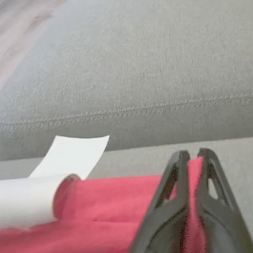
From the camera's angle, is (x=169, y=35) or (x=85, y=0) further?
(x=85, y=0)

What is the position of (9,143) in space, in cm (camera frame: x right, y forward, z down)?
(-15.9, 47.7, 2.4)

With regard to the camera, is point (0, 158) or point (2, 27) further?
point (2, 27)

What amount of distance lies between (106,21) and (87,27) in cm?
3.5

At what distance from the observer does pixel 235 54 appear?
1.396 feet

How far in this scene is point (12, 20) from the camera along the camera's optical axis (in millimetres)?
1963

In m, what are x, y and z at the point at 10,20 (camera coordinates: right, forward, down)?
(-0.648, 1.972, -0.604)

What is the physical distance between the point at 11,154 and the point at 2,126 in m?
0.042

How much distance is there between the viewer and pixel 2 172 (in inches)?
13.24

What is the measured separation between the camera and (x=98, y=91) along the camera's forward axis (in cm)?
45.1

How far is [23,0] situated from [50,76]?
198.1 cm

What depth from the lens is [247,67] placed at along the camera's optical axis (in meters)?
0.403

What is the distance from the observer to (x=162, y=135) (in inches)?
16.38

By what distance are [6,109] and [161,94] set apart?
228 mm

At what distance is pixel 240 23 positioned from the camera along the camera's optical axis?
484 millimetres

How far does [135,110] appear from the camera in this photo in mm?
424
